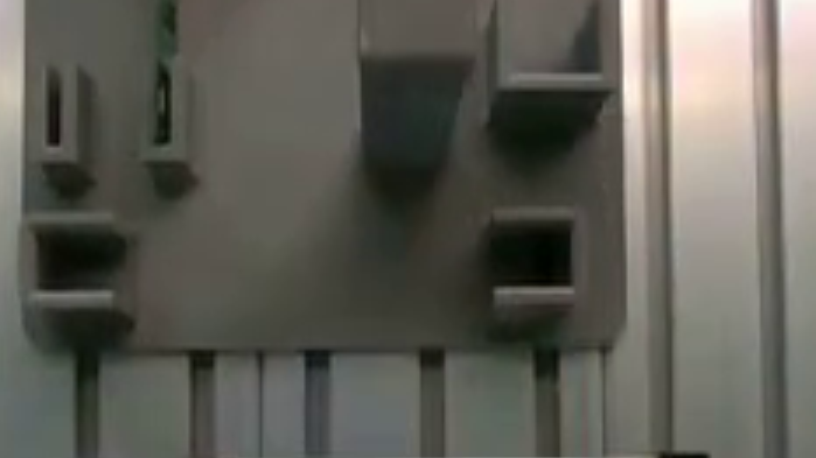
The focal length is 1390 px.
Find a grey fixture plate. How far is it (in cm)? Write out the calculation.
Pixel: (320, 57)
Edge pixels: (25, 42), (616, 31)
Size in pixels = sqrt((616 - 25)^2 + (42 - 31)^2) = 591 px
Actual size ≈ 20.2 cm
Distance from the camera = focal length * actual size / size in pixels = 1390 * 20.2 / 591 = 47.5 cm
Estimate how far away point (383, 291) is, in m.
0.476
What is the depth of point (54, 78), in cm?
46.2
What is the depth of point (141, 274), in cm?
47.2
